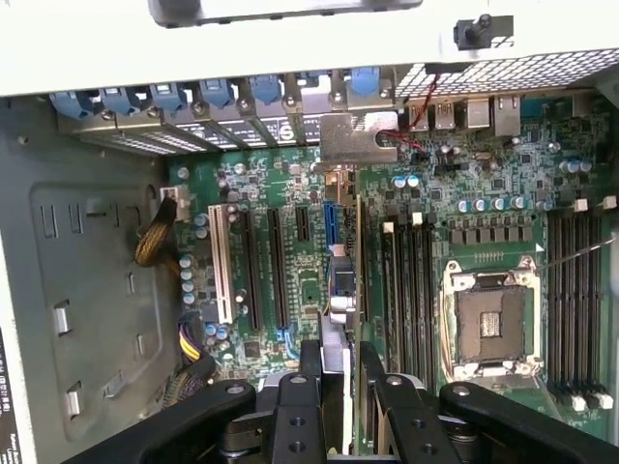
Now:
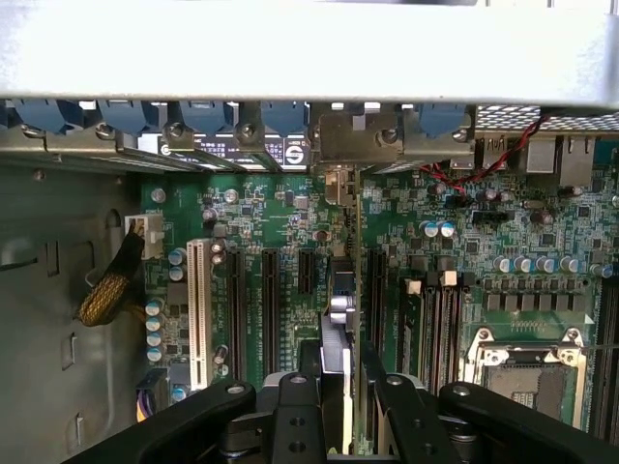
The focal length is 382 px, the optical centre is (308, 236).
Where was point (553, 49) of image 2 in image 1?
[404, 33]
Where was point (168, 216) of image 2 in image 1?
[192, 188]
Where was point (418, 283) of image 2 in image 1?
[391, 224]
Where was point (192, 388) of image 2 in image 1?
[220, 322]
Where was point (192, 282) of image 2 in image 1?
[215, 238]
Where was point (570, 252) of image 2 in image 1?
[518, 193]
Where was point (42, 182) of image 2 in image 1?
[105, 159]
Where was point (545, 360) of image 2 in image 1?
[505, 283]
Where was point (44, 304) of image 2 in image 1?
[112, 246]
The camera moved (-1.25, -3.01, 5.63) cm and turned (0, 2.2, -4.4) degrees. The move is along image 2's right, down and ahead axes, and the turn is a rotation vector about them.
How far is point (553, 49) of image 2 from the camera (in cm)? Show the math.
Match in image 1: (404, 33)
Lens distortion: small
Without the rotation = (404, 33) rotated by (0, -2.2, 4.4) degrees = (404, 42)
Shift in x = 404 - 553 = -149 px
Pixels from centre = 404 - 308 = 96 px
Depth = (focal length × move right - pixels from centre × move ahead) / shift = (382 × (-1.25) - 96 × 5.63) / (-149) = (-477.5 - 540.48) / (-149) = -1017.98 / (-149) = 6.8 cm
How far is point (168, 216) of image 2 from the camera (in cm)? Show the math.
Match in image 1: (192, 188)
Lens distortion: small
Without the rotation = (192, 188) rotated by (0, -2.2, 4.4) degrees = (180, 178)
Shift in y = 178 - 216 = -38 px
Pixels from centre = 178 - 236 = -58 px
Depth = (focal length × move down - pixels from centre × move ahead) / shift = (382 × (-3.01) - (-58) × 5.63) / (-38) = (-1149.82 - (-326.54)) / (-38) = -823.28 / (-38) = 21.7 cm
